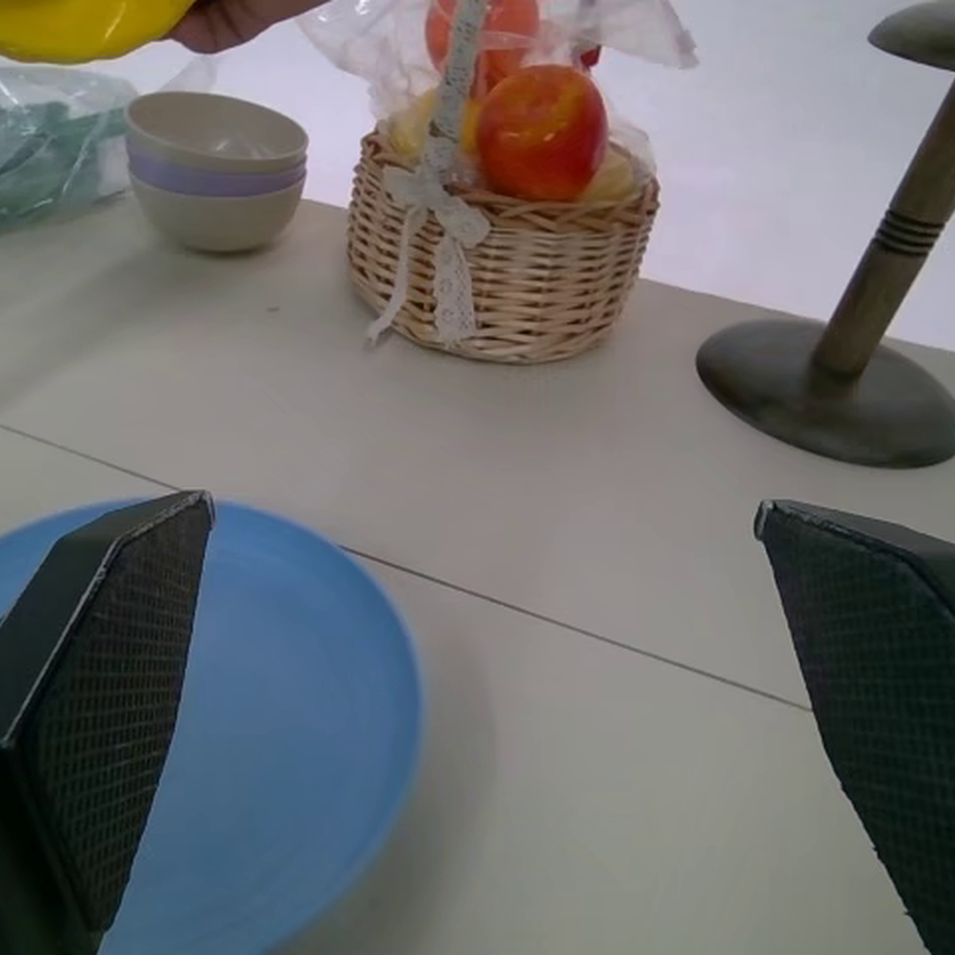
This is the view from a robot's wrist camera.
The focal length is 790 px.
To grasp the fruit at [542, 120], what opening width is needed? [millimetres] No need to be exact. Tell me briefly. I'd estimate 69 millimetres.
